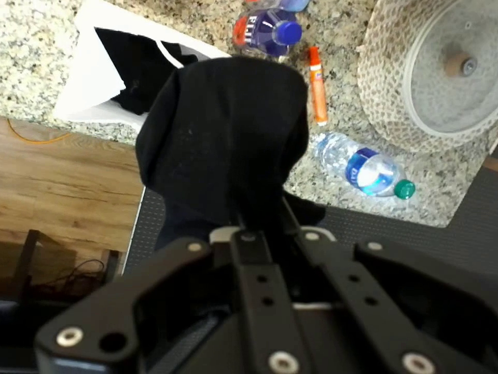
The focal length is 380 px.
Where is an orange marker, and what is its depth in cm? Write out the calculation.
Position in the image: (316, 64)
Edge pixels: (312, 46), (322, 125)
Size in pixels = √((322 − 312)² + (125 − 46)²) = 80 px
Physical size ≈ 12.9 cm
Distance from the camera = focal length × physical size / size in pixels = 380 × 12.9 / 80 = 61.3 cm
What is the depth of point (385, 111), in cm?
67.6
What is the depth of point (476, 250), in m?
1.85
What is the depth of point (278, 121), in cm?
14.2
